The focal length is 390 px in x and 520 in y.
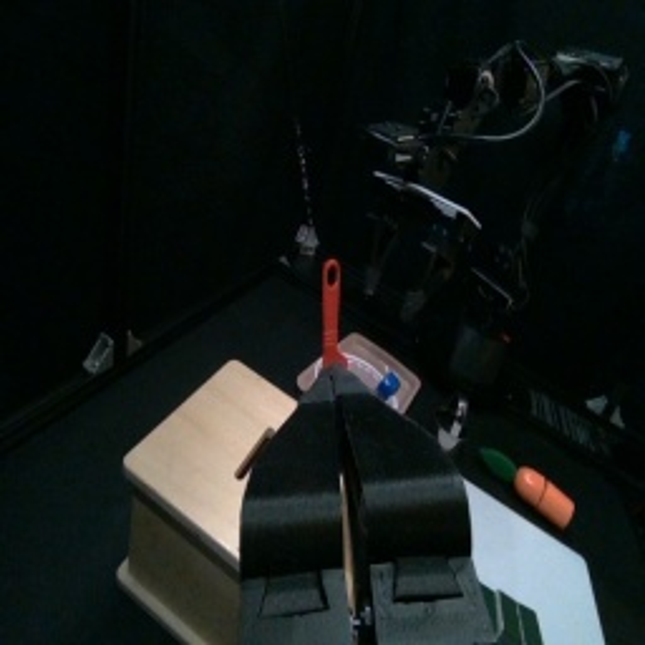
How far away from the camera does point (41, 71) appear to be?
10.90 inches

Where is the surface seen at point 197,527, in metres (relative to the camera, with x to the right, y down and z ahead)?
(-0.073, 0.089, 0.224)

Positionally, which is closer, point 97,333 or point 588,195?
point 97,333

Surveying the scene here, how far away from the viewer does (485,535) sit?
43.5 cm

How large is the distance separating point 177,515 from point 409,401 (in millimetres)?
393

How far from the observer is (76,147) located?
317 millimetres

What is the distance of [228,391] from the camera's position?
313 millimetres

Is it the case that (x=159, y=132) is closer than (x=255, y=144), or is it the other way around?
(x=159, y=132)

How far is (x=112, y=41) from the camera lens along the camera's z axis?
317 mm

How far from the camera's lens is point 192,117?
0.43m

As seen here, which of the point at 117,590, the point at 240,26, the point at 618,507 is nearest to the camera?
the point at 117,590

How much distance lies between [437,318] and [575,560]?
0.46m

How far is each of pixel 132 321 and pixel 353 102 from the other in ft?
1.96

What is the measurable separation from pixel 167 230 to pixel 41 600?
291 millimetres

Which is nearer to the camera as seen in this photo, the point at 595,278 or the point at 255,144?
the point at 255,144

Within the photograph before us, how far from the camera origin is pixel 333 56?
73.4 centimetres

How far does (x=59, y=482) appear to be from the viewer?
32.6 centimetres

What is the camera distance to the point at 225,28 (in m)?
0.44

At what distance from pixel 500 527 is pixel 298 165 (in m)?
0.55

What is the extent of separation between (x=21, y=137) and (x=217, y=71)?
0.23m

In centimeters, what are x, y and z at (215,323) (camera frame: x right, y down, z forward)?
(-15.9, 0.0, 56.8)

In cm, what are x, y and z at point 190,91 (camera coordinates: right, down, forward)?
(-14.4, -18.7, 41.5)

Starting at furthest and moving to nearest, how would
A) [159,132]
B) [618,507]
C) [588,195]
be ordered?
[588,195]
[618,507]
[159,132]
